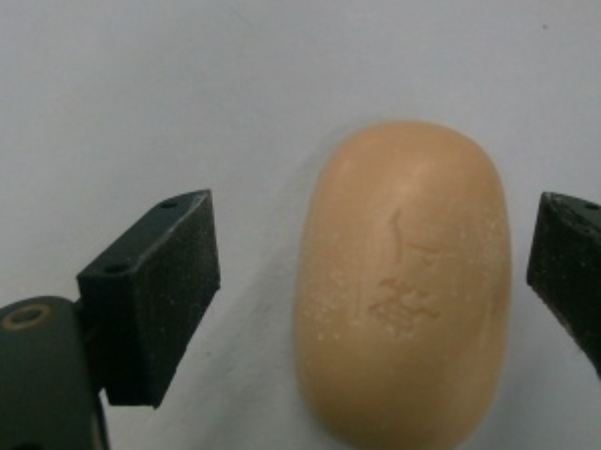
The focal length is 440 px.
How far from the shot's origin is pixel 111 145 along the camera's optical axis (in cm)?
15.5

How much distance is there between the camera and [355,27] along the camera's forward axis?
156mm

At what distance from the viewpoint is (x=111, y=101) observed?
0.521 ft

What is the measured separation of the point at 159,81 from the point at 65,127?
0.036 meters

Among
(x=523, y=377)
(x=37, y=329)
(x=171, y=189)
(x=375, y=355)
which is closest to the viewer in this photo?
(x=37, y=329)

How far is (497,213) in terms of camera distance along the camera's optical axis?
11.4 centimetres

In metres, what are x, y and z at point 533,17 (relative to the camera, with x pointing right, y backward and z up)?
(0.085, -0.150, 0.076)

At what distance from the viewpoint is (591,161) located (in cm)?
13.7

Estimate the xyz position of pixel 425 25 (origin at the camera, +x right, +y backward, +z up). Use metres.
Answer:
(0.046, -0.154, 0.073)

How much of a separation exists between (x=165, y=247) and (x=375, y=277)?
50mm

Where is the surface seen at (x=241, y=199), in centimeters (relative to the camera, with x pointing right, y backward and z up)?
(-1.9, -14.6, 0.9)

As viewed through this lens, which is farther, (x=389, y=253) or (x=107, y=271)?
(x=389, y=253)

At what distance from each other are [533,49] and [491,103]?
1.07 inches

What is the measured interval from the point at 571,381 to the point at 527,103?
93 mm

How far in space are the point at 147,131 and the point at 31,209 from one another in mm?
46

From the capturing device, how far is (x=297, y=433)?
128mm

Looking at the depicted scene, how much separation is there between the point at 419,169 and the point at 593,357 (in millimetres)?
61

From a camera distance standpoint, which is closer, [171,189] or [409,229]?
[409,229]

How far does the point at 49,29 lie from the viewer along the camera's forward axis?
16.8 centimetres

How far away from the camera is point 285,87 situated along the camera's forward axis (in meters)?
0.153

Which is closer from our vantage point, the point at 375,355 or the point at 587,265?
the point at 587,265

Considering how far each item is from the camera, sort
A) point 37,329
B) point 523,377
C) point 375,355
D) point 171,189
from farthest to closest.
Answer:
point 171,189 → point 523,377 → point 375,355 → point 37,329

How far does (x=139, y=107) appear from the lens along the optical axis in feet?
0.516
